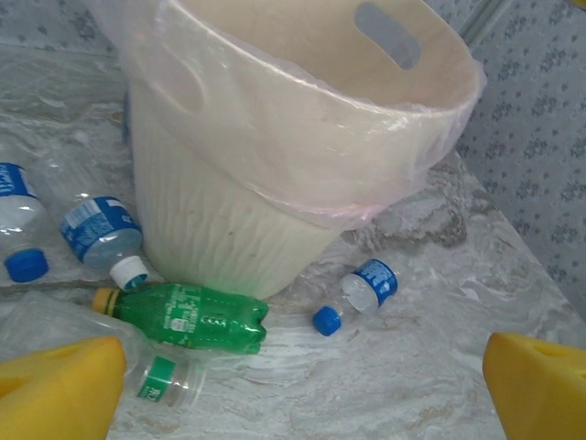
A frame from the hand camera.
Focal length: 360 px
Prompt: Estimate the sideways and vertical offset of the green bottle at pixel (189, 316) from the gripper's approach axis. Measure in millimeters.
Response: You'd move 101 millimeters left and 147 millimeters down.

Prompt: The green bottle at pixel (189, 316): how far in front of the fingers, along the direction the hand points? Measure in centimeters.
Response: About 18.6 centimeters, forward only.

